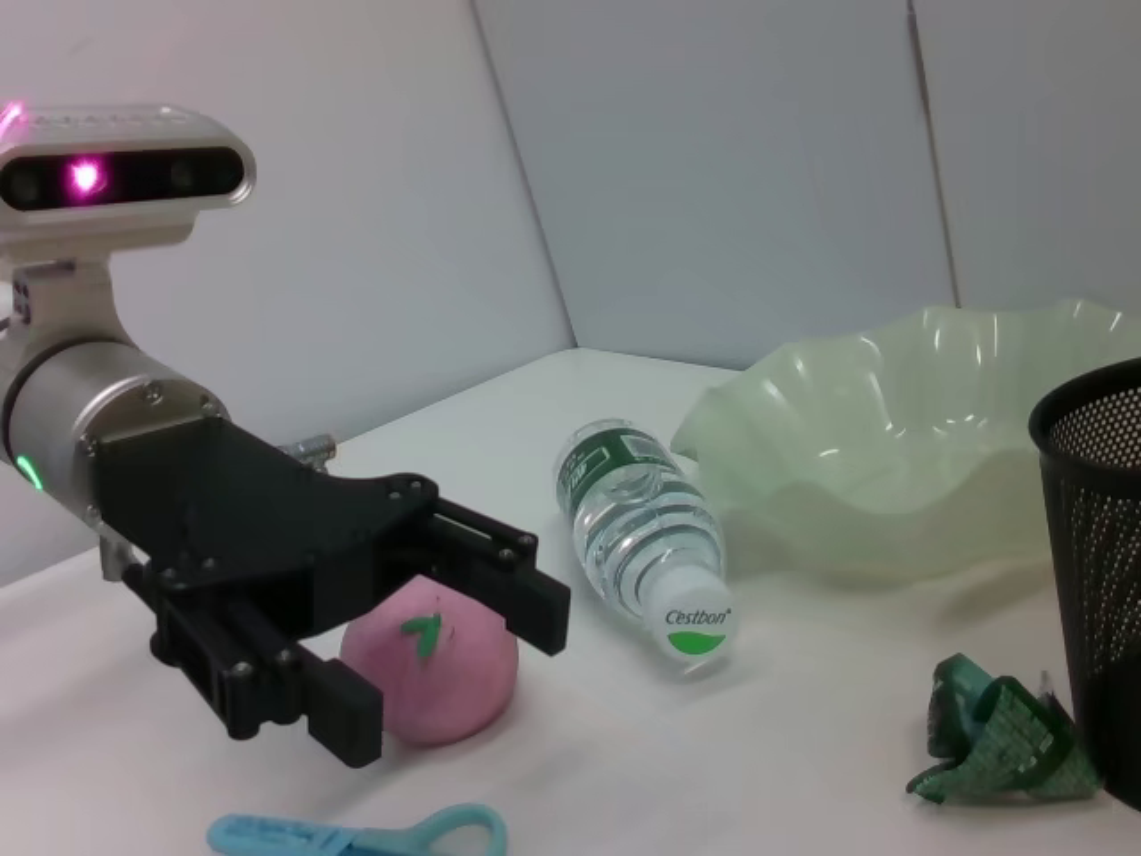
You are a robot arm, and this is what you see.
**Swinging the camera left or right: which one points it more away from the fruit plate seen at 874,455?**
left

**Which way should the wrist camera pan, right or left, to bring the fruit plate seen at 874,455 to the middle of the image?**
right

